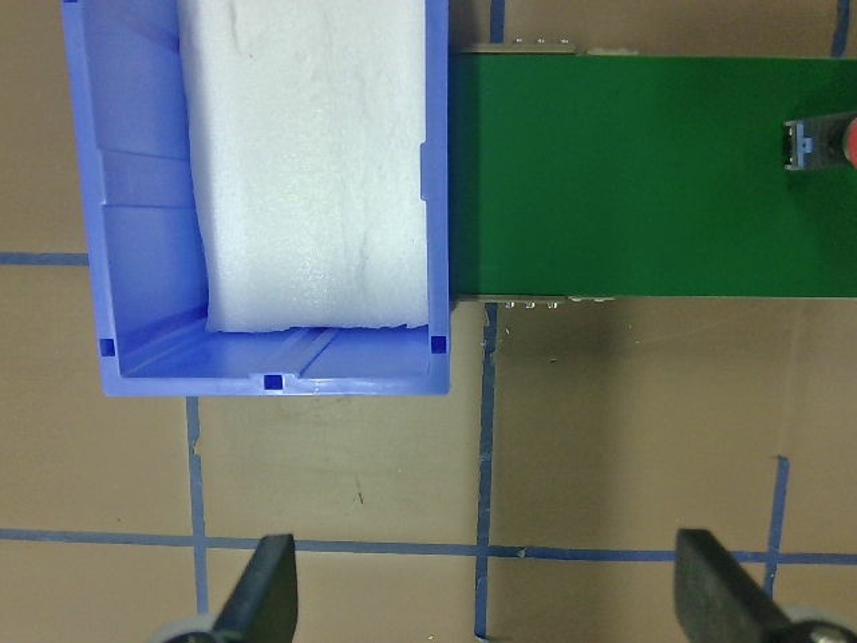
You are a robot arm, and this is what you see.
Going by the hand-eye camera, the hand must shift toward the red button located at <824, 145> up.
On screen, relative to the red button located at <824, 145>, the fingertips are lower.
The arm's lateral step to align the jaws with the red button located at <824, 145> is 8 inches to the right.
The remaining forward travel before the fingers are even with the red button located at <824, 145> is 9 inches.
